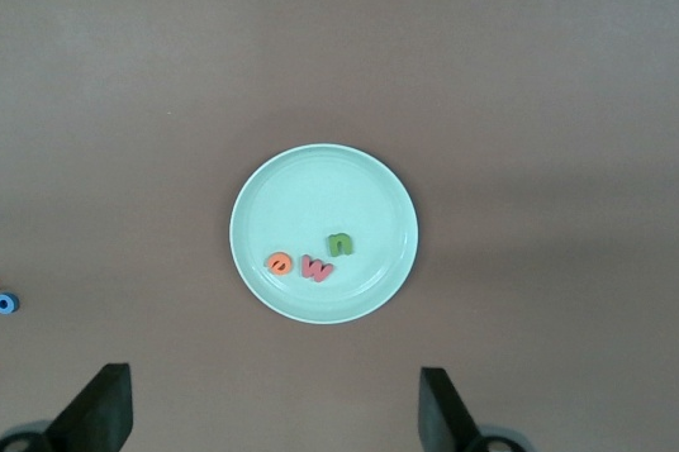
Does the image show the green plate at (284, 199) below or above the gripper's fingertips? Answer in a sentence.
The green plate at (284, 199) appears above the gripper's fingertips in the image.
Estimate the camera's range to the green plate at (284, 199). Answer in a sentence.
In camera coordinates, the green plate at (284, 199) has a depth of 52.9cm.
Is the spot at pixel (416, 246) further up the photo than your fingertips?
Yes.
